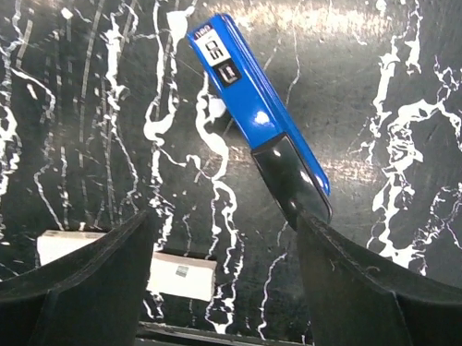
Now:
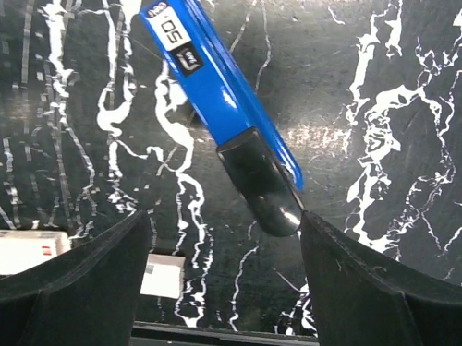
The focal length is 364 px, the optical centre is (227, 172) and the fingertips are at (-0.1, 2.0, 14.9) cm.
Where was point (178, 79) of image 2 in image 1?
[217, 93]
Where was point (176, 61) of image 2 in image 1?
[217, 75]
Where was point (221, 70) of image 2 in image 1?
[256, 83]
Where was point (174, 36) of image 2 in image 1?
[216, 53]
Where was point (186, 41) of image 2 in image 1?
[226, 58]
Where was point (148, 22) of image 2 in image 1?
[194, 43]
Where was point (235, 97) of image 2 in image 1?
[268, 106]
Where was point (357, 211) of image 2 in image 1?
[382, 220]
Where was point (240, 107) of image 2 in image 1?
[273, 115]
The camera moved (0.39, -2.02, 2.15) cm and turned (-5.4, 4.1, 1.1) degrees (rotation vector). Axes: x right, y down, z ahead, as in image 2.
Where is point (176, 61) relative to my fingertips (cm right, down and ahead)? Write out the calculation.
Match in image 1: (217, 75)
Lens distortion: small
Without the rotation = (217, 75) rotated by (5.4, -4.1, -1.1) degrees = (188, 37)
Shift in y = 37 − 61 = -24 px
Pixels from centre = 37 − 172 = -135 px
Depth = (focal length × move down − pixels from centre × move ahead) / shift = (364 × (-2.02) − (-135) × 2.15) / (-24) = (-735.28 − (-290.25)) / (-24) = -445.03 / (-24) = 18.5 cm
Right of the camera = (x − centre x) × depth / focal length = (176 − 227) × 18.5 / 364 = -2.6 cm
Down from the camera = (y − centre y) × depth / focal length = (61 − 172) × 18.5 / 364 = -5.6 cm
Offset = (right, down, depth) − fingertips = (-2.6, -5.6, 18.5) − (-0.1, 2.0, 14.9) = (-2.5, -7.6, 3.6) cm
Would closing now pinch that exact spot? no
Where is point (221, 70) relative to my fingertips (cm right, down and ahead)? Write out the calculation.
Match in image 1: (256, 83)
Lens distortion: small
Without the rotation = (256, 83) rotated by (5.4, -4.1, -1.1) degrees = (228, 46)
Shift in y = 46 − 70 = -24 px
Pixels from centre = 46 − 172 = -126 px
Depth = (focal length × move down − pixels from centre × move ahead) / shift = (364 × (-2.02) − (-126) × 2.15) / (-24) = (-735.28 − (-270.9)) / (-24) = -464.38 / (-24) = 19.3 cm
Right of the camera = (x − centre x) × depth / focal length = (221 − 227) × 19.3 / 364 = -0.3 cm
Down from the camera = (y − centre y) × depth / focal length = (70 − 172) × 19.3 / 364 = -5.4 cm
Offset = (right, down, depth) − fingertips = (-0.3, -5.4, 19.3) − (-0.1, 2.0, 14.9) = (-0.2, -7.4, 4.4) cm
Would closing now pinch that exact spot? no
